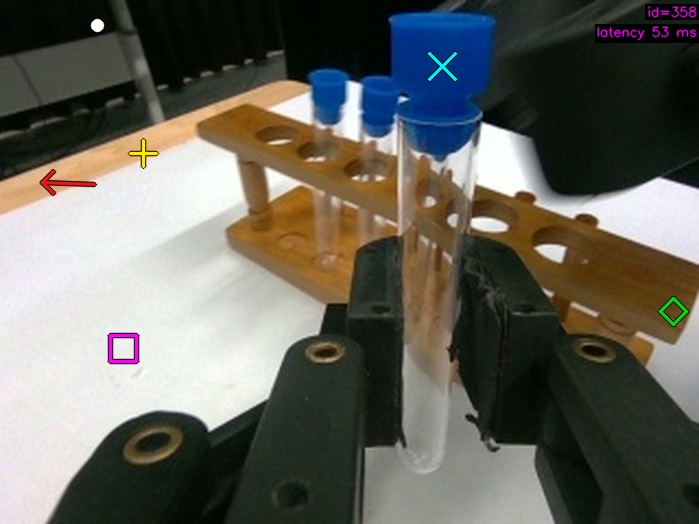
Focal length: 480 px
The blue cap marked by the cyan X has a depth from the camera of 0.061 m.
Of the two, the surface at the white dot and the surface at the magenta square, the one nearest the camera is the surface at the magenta square.
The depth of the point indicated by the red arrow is 0.429 m.
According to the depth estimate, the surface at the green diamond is 0.139 m from the camera.
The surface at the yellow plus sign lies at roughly 0.462 m from the camera.
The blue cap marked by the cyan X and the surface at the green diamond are 0.125 m apart.
